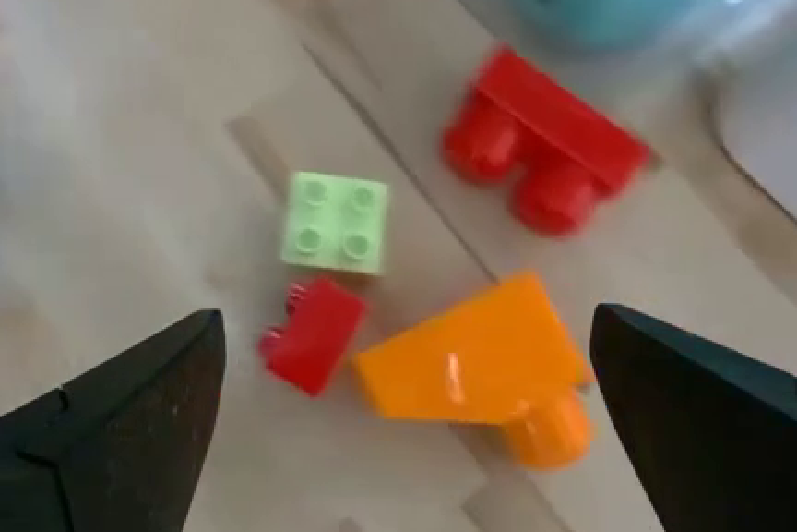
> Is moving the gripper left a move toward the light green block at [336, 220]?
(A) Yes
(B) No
A
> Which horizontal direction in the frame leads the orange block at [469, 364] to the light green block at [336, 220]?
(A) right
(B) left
B
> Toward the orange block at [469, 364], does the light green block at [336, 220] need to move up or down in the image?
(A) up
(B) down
B
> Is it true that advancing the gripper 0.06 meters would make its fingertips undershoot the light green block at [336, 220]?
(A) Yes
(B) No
A
